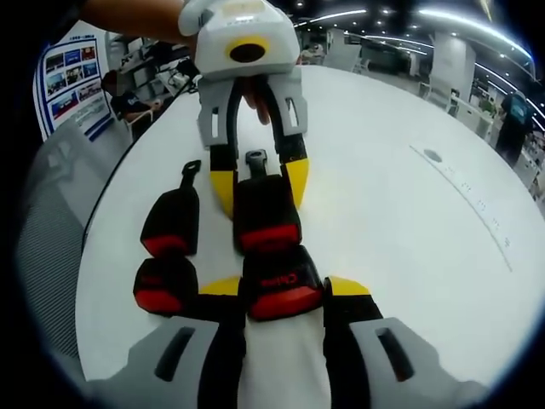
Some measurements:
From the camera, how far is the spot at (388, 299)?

Roughly 10.4 cm.

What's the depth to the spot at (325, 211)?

17.0 cm or so.

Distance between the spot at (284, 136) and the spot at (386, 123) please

My estimate is 31.2 cm.

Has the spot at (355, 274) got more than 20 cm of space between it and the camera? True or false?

false

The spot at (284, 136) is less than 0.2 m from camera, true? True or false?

true

